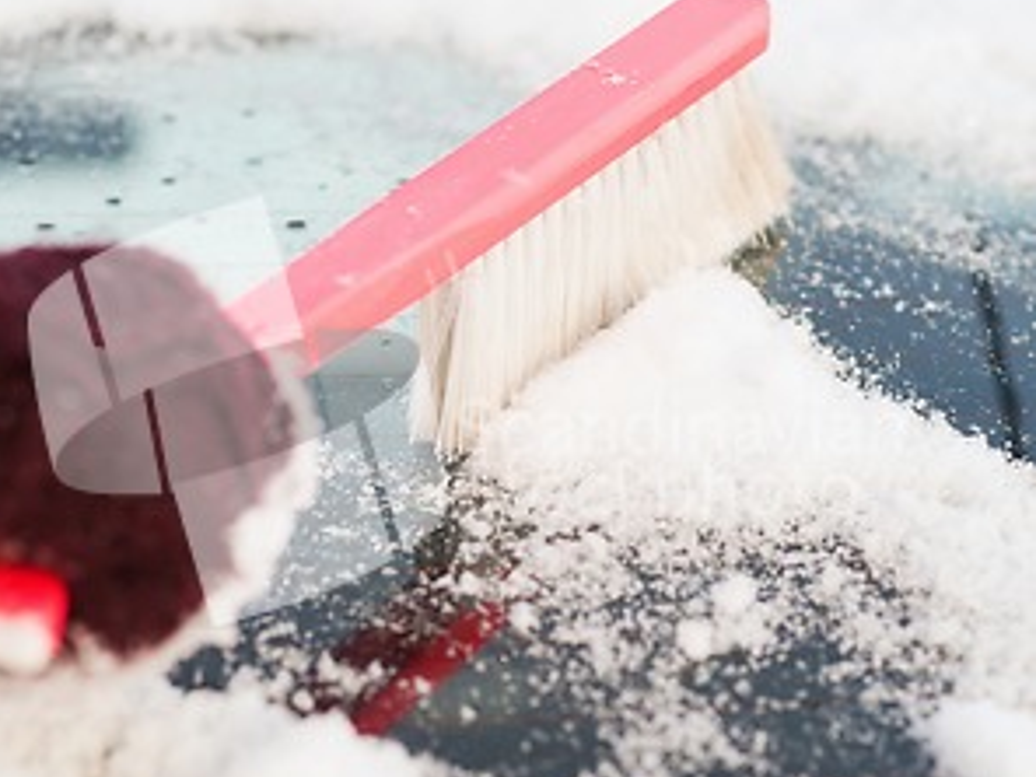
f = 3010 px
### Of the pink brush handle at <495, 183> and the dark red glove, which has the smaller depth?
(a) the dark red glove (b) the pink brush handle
a

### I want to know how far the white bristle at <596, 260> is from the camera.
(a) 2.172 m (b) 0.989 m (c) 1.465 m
b

